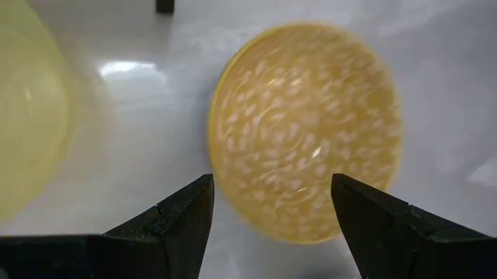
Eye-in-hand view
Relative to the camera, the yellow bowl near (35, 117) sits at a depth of 16.7 cm.
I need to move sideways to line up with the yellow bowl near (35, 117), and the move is 15.5 cm left.
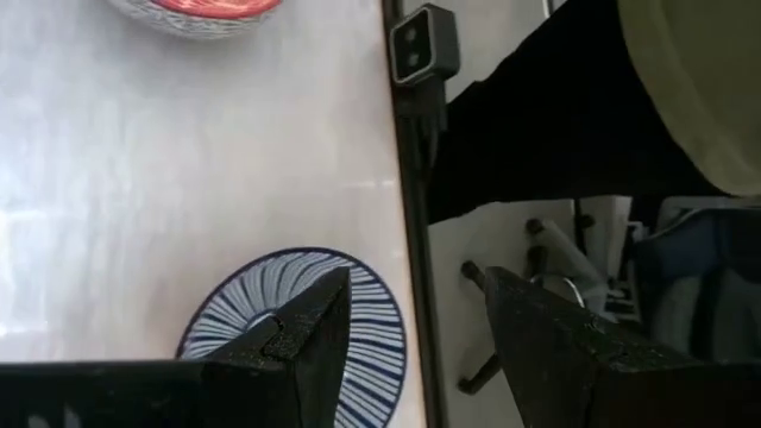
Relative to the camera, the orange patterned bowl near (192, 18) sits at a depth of 18.2 cm.
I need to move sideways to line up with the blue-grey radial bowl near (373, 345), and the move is 1.6 cm left.
